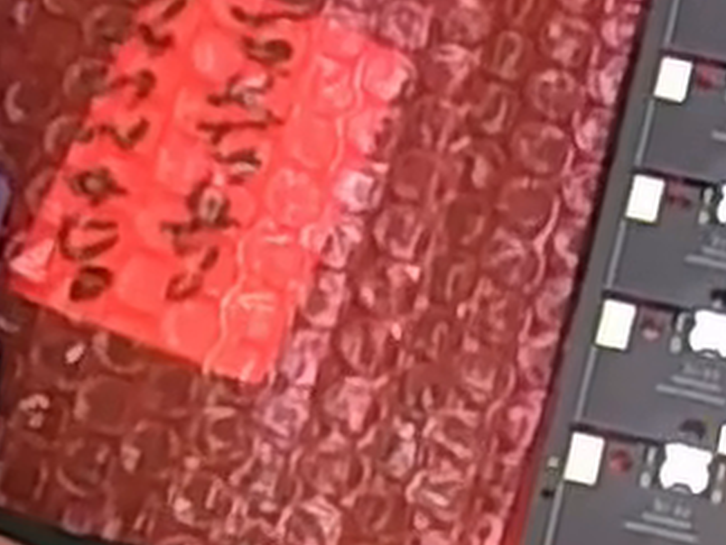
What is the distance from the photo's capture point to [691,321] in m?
0.251

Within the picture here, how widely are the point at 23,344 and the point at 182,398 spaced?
0.030 metres

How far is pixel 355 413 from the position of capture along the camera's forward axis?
0.282 m

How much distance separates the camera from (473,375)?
0.283 meters

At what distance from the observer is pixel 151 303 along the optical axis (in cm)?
29.0

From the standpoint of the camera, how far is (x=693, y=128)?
0.264 meters

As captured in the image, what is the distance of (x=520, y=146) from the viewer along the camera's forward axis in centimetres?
29.6

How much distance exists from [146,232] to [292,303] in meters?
0.030

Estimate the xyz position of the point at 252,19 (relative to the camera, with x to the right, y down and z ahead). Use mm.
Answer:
(-21, -47, 305)

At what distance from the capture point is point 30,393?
0.938ft

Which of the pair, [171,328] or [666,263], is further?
[171,328]

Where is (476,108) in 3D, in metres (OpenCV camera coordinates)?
(0.021, -0.031, 0.301)

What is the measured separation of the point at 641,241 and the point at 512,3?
0.071m

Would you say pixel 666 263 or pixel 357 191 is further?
pixel 357 191

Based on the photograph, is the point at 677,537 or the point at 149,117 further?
the point at 149,117

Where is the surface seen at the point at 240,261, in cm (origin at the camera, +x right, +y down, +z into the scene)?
(-2.2, -0.2, 29.0)

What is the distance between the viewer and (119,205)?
29.5 cm

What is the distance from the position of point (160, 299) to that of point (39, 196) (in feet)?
0.098

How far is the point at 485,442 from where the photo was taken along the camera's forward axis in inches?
10.96

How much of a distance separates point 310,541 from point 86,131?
8.7 cm
